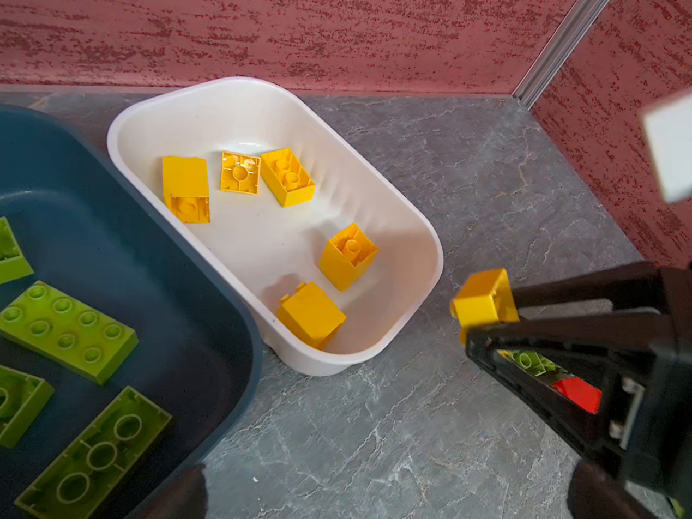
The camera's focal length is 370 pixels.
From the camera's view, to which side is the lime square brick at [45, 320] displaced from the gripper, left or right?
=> left
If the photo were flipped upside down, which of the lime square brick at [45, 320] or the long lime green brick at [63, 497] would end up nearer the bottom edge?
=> the lime square brick
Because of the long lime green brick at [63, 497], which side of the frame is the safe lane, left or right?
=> right
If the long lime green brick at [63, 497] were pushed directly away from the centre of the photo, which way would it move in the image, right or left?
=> left
